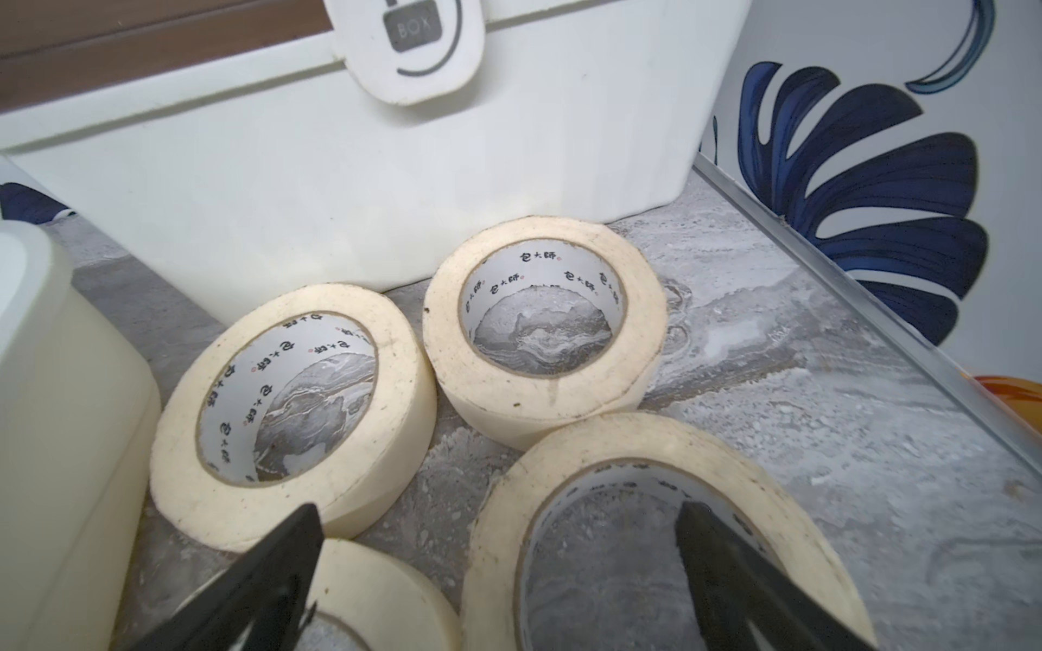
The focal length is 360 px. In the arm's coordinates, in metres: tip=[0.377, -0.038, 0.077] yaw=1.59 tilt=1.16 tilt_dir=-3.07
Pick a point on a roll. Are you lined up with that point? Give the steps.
Roll: pixel (621, 445)
Spot straight below the gripper: (515, 547)
Gap right in the picture ≈ 0.039 m
Gap up in the picture ≈ 0.030 m
Picture right, in the arm's axes = (cos(yaw), sin(yaw)) = (cos(1.59), sin(1.59)) = (-0.019, 1.000)
Picture up, in the arm's axes = (-sin(yaw), cos(yaw)) = (-1.000, -0.019)
Move = gap right × picture right + gap up × picture up = 0.039 × (-0.019, 1.000) + 0.030 × (-1.000, -0.019) = (-0.031, 0.038) m
Target = tip + move = (0.377, -0.038) + (-0.031, 0.038) = (0.346, 0.000) m
Distance to move = √((-0.031)² + 0.038²) = 0.049 m
Lined up (within 0.02 m)? 0.049 ≥ 0.02, so no
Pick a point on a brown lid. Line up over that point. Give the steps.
Brown lid: pixel (163, 46)
Spot straight below the gripper: (515, 547)
Gap right in the picture ≈ -0.109 m
Gap up in the picture ≈ 0.120 m
Picture right, in the arm's axes = (cos(yaw), sin(yaw)) = (cos(1.59), sin(1.59)) = (-0.019, 1.000)
Picture up, in the arm's axes = (-sin(yaw), cos(yaw)) = (-1.000, -0.019)
Move = gap right × picture right + gap up × picture up = -0.109 × (-0.019, 1.000) + 0.120 × (-1.000, -0.019) = (-0.118, -0.111) m
Target = tip + move = (0.377, -0.038) + (-0.118, -0.111) = (0.259, -0.149) m
Distance to move = √((-0.118)² + (-0.111)²) = 0.162 m
Lined up before the move (within 0.02 m)? 0.162 ≥ 0.02, so no
